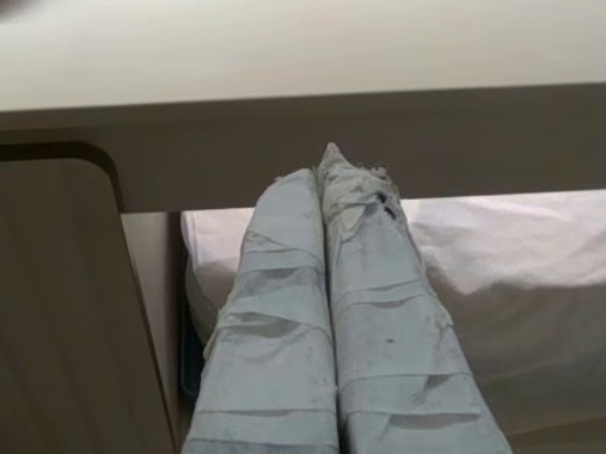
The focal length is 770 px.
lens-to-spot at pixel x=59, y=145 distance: 47 cm
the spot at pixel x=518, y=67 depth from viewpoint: 47 cm
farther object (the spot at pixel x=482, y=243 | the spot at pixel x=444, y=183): the spot at pixel x=482, y=243
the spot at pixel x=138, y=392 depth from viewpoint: 67 cm
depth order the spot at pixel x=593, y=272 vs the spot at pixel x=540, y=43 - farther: the spot at pixel x=593, y=272
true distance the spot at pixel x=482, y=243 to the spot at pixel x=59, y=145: 45 cm
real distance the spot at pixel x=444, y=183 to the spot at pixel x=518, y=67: 9 cm
